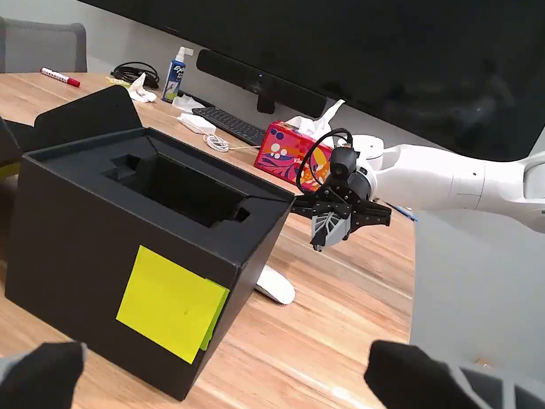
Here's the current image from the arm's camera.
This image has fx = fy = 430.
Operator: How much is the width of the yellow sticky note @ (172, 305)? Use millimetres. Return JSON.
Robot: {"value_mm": 80}
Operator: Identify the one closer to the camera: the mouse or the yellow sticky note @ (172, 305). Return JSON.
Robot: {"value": "yellow sticky note"}
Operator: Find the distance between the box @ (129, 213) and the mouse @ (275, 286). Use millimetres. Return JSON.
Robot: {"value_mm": 310}
